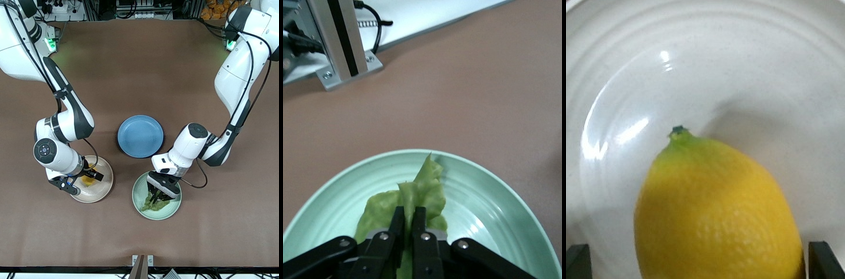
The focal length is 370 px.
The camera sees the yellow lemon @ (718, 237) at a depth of 5.0 in.
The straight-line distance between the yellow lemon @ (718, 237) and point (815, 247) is 1.7 in.
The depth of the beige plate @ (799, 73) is 6.1 in.
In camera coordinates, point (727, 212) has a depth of 5.1 in.
